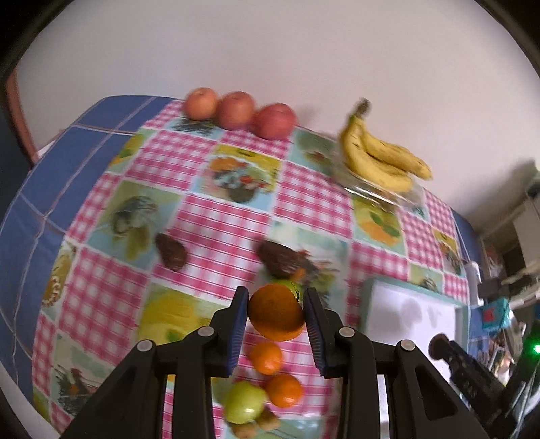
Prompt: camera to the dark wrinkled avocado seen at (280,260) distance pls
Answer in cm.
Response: 22.9 cm

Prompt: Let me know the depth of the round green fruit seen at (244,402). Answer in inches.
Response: 5.8 in

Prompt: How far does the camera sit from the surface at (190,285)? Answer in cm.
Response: 21.8 cm

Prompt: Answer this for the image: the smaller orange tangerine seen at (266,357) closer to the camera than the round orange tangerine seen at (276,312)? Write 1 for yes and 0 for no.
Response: 0

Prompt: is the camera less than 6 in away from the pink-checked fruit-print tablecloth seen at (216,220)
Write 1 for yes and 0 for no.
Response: 0

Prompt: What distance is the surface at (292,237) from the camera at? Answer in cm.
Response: 27.3 cm

